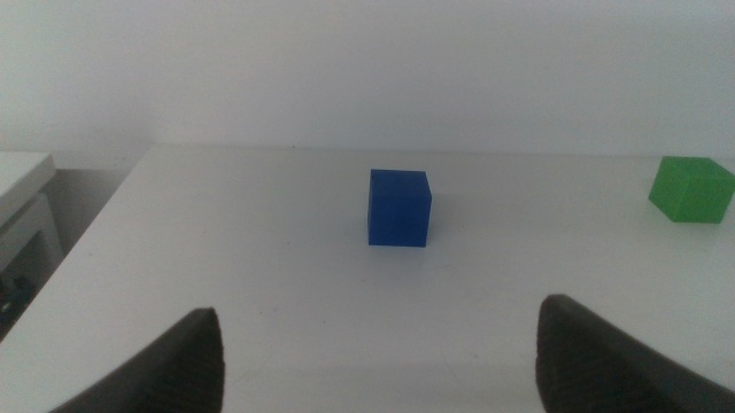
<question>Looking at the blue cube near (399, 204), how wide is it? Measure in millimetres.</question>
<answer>My estimate is 52 millimetres.</answer>
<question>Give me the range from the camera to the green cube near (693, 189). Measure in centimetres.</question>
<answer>50.3 centimetres.</answer>
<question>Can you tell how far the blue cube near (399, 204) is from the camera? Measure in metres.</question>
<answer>Somewhere near 0.438 metres.</answer>
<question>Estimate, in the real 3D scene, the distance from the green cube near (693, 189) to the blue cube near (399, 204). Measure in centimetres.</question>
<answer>Around 29.4 centimetres, point to point.</answer>
